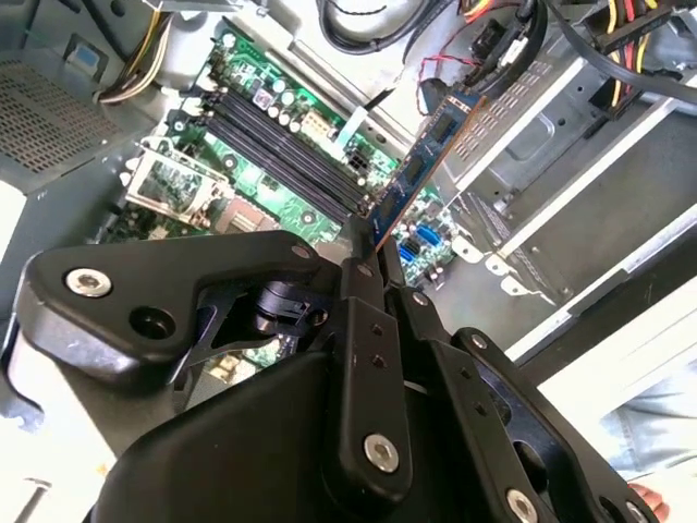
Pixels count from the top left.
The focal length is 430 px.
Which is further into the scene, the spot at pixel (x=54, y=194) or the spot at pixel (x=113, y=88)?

Between the spot at pixel (x=54, y=194) and the spot at pixel (x=113, y=88), the greater distance from the camera belongs to the spot at pixel (x=113, y=88).

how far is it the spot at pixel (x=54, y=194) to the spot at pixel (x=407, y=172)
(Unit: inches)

A string stretched from the spot at pixel (x=54, y=194) to the spot at pixel (x=407, y=172) would measure 7.6 inches.

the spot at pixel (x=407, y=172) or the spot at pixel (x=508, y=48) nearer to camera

For the spot at pixel (x=407, y=172) versus the spot at pixel (x=508, y=48), closer to the camera is the spot at pixel (x=407, y=172).

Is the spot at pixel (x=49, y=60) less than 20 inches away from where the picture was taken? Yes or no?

Yes

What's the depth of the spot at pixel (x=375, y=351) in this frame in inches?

The z-distance from the camera to the spot at pixel (x=375, y=351) is 3.4 inches.

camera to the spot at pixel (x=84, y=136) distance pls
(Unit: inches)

The camera sees the spot at pixel (x=84, y=136) at a depth of 10.2 inches.

